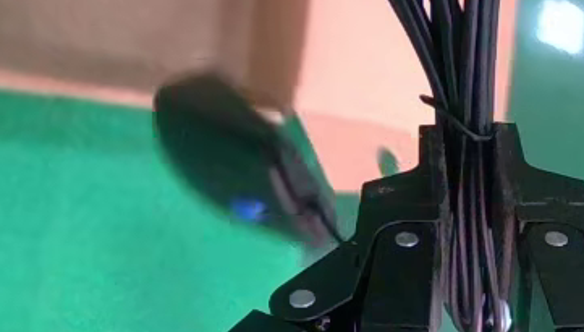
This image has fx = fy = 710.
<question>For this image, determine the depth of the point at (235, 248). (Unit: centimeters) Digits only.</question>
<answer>44.9</answer>
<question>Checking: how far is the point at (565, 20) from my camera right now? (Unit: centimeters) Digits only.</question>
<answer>55.6</answer>
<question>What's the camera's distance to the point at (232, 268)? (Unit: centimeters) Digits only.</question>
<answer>44.9</answer>
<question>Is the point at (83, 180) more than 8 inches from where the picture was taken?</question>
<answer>yep</answer>
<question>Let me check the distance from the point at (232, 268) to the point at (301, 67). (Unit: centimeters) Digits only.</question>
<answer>13.3</answer>
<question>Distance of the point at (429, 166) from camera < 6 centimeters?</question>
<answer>nope</answer>
